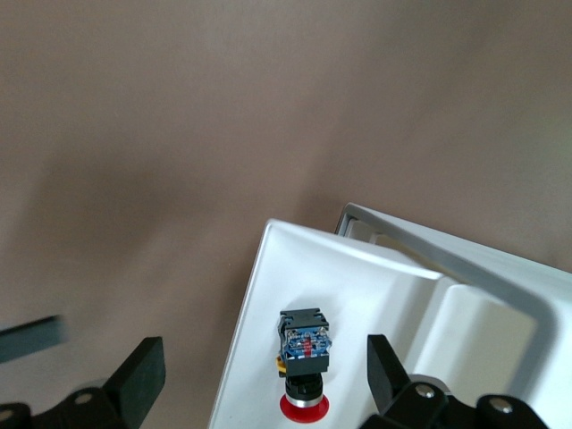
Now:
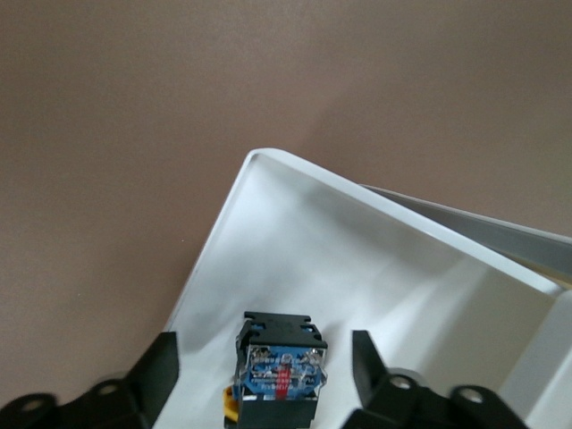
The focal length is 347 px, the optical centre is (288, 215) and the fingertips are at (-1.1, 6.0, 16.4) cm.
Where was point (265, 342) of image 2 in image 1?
[293, 327]
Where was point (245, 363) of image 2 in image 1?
[284, 340]
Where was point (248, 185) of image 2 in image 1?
[270, 242]
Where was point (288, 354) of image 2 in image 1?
[307, 332]
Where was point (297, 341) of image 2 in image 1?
[312, 324]
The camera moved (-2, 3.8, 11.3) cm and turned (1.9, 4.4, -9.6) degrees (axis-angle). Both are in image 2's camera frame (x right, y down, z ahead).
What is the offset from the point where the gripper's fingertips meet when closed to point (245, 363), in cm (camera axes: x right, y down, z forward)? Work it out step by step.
In image 1: (284, 340)
Lens distortion: small, but the shift is too small to rely on once the turn is undone
Estimated depth ≈ 15.2 cm
Right of the camera = (x − centre x) × depth ÷ focal length = (245 − 288) × 15.2 ÷ 347 = -1.9 cm
Down from the camera = (y − centre y) × depth ÷ focal length = (363 − 215) × 15.2 ÷ 347 = 6.5 cm
Offset = (right, down, depth) − fingertips = (-1.9, 6.5, 15.2) − (-1.1, 6.0, 16.4) = (-0.8, 0.5, -1.2) cm
Between the fingers? yes
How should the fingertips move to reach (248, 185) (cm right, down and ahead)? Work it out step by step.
In image 1: (270, 242)
Lens distortion: small
With the camera's turn undone = (270, 242) rotated by (-1.9, -4.4, 9.6) degrees = (238, 248)
Parallax in y = 248 − 185 = 63 px
Pixels from centre = 248 − 215 = 33 px
Depth = (focal length × move down − pixels from centre × move ahead) ÷ parallax = (347 × 3.8 − 33 × 11.3) ÷ 63 = (1318.6 − 372.9) ÷ 63 = 945.7 ÷ 63 = 15.0 cm
Right of the camera = (x − centre x) × depth ÷ focal length = (248 − 288) × 15.0 ÷ 347 = -1.7 cm
Down from the camera = (y − centre y) × depth ÷ focal length = (185 − 215) × 15.0 ÷ 347 = -1.3 cm
Offset = (right, down, depth) − fingertips = (-1.7, -1.3, 15.0) − (-1.1, 6.0, 16.4) = (-0.6, -7.3, -1.4) cm
Between the fingers? no
